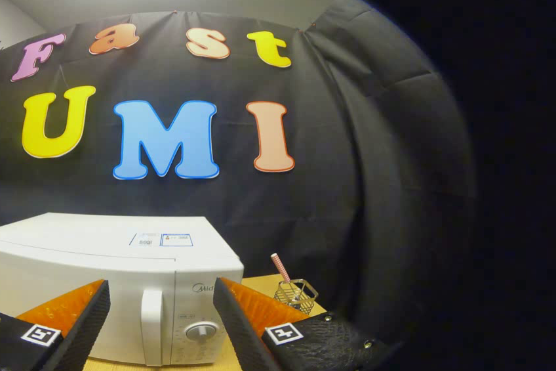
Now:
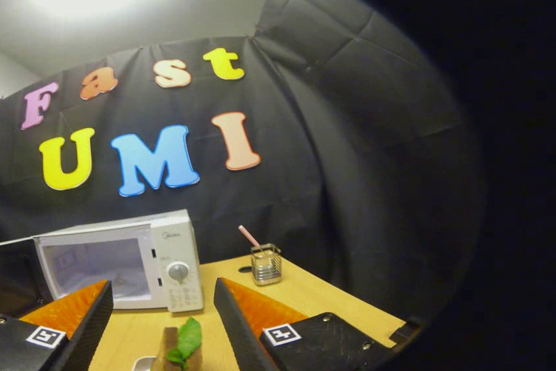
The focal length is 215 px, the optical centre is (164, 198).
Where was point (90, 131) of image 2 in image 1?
[91, 90]
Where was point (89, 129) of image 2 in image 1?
[90, 87]
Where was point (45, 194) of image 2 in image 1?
[20, 161]
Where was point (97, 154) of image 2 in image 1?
[93, 119]
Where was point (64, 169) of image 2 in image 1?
[48, 132]
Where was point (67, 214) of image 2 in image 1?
[43, 190]
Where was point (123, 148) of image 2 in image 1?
[129, 117]
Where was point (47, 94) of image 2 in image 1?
[50, 46]
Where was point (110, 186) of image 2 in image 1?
[102, 163]
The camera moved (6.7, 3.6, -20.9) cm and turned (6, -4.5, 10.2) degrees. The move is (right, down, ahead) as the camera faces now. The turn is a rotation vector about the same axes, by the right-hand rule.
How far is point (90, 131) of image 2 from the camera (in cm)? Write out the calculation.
Match in image 1: (91, 90)
Lens distortion: too large to triangulate
Estimated depth ≈ 94.4 cm
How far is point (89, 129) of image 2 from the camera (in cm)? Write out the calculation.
Match in image 1: (90, 87)
Lens distortion: too large to triangulate
Estimated depth ≈ 94.6 cm
